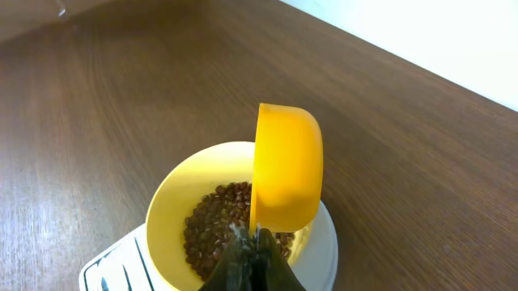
(1) what's the real distance the scoop near x=288, y=165 to the bowl near x=175, y=201
Solution: 5.5 in.
(2) What is the length of the scoop at its widest or tallest, whichever is longer?
Solution: 2.3 in.
(3) Nearer to camera: the bowl, or the scoop?
Solution: The scoop.
(4) How wide should I open the fingers to get around the scoop?
Solution: 1.2 in.
